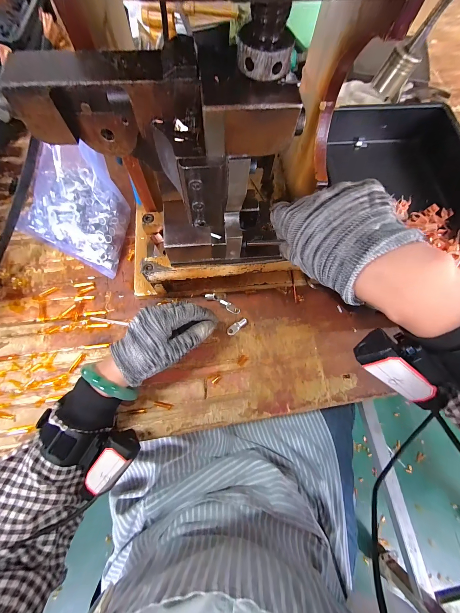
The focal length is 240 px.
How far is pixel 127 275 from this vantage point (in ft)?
1.195

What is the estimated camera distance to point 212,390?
1.039ft

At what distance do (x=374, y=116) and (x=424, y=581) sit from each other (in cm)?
108.0

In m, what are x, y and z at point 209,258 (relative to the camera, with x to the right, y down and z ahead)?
(-0.023, -0.055, 0.269)

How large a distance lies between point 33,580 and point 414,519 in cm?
122.1

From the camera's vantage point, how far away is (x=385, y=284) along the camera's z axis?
0.157 metres

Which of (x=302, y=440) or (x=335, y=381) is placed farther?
(x=302, y=440)

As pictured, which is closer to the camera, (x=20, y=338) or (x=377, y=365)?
(x=377, y=365)

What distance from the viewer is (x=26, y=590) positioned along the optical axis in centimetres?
20.5

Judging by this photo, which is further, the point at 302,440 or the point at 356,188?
the point at 302,440

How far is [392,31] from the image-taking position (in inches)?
6.83

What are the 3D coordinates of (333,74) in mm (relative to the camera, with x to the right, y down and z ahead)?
(108, -243, 248)

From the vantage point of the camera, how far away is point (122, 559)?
0.352 m

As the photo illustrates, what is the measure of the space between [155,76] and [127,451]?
1.031ft

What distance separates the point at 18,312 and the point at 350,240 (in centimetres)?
42.8

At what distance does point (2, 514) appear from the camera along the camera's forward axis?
22.1 cm

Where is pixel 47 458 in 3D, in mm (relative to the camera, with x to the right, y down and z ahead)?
(-183, 153, 237)

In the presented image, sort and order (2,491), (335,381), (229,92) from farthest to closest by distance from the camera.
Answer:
(335,381)
(2,491)
(229,92)

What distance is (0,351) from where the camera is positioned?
1.064 feet

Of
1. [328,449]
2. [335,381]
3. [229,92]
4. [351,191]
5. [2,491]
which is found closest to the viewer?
[229,92]

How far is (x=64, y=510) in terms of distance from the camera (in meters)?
0.243

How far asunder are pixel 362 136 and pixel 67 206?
53.5 centimetres

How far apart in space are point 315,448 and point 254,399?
245 mm
